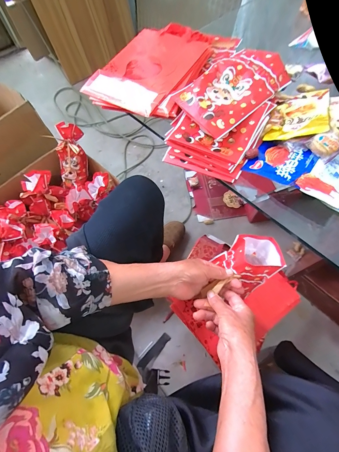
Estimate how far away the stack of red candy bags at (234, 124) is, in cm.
45.7
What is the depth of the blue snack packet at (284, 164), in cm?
40.9
